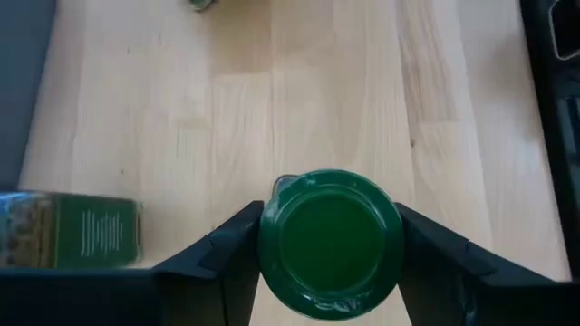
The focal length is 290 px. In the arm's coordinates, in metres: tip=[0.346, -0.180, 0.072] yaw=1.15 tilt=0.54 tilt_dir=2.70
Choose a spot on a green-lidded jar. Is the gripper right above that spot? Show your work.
Green-lidded jar: at (331, 244)
Going straight down, the gripper lands at: (319, 216)
Error right in the image ≈ 0.000 m
Error up in the image ≈ -0.008 m
Image right, in the arm's axes = (cos(yaw), sin(yaw)) = (cos(1.15), sin(1.15)) = (0.408, 0.913)
Image up, in the arm's axes = (-sin(yaw), cos(yaw)) = (-0.913, 0.408)
Move = error right × image right + error up × image up = 0.000 × (0.408, 0.913) + (-0.008) × (-0.913, 0.408) = (0.007, -0.003) m
Target = tip + move = (0.346, -0.180) + (0.007, -0.003) = (0.353, -0.183) m
Length of the move = √(0.007² + (-0.003)²) = 0.008 m
Lined up (within 0.02 m)? 0.008 < 0.02, so yes
